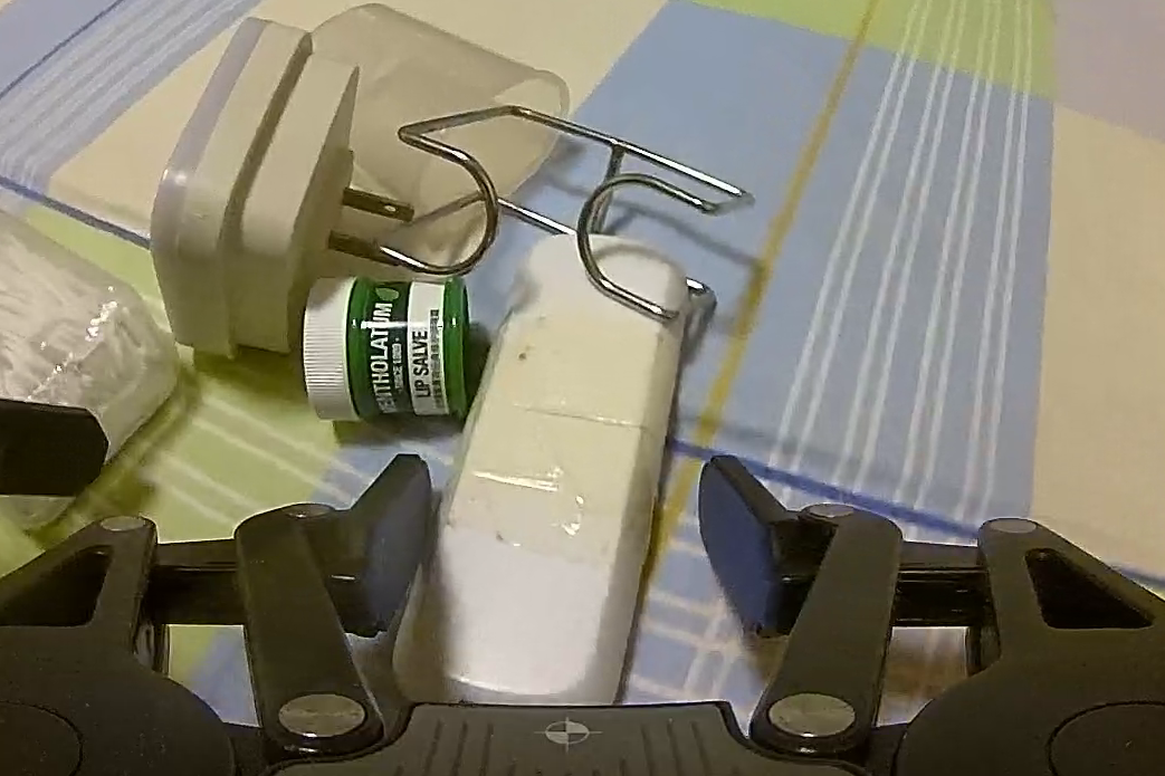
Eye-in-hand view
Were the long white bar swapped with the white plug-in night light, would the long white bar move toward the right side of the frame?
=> no
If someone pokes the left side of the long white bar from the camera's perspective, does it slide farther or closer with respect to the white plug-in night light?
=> farther
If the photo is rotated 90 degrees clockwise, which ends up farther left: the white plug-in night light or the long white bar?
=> the long white bar
